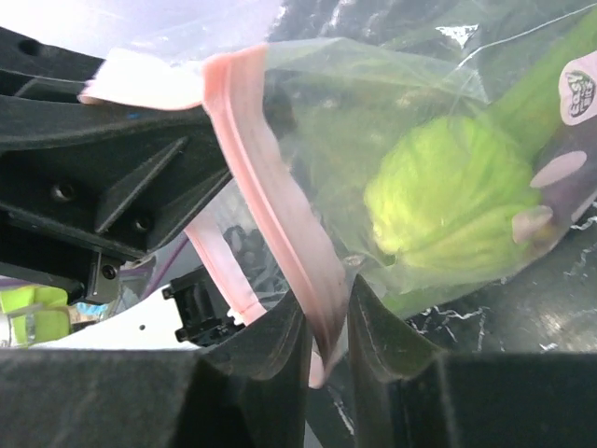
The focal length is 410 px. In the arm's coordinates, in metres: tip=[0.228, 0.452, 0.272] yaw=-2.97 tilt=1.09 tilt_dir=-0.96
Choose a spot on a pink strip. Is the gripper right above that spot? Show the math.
Pink strip: at (312, 246)
Going straight down, the gripper lands at: (518, 261)
Error right in the image ~ 0.016 m (measured parallel to the ground, though from here the point appears left of the landing spot)
Error up in the image ~ 0.011 m
Image right, in the arm's axes = (cos(yaw), sin(yaw)) = (cos(-2.97), sin(-2.97)) = (-0.985, -0.171)
Image up, in the arm's axes = (-sin(yaw), cos(yaw)) = (0.171, -0.985)
Move = error right * image right + error up * image up = 0.016 * (-0.985, -0.171) + 0.011 * (0.171, -0.985) = (-0.014, -0.014) m
Target = tip + move = (0.228, 0.452) + (-0.014, -0.014) = (0.214, 0.438) m
Length of the move = sqrt((-0.014)**2 + (-0.014)**2) = 0.01980 m
Lined up (within 0.02 m)? 0.01980 < 0.02, so yes
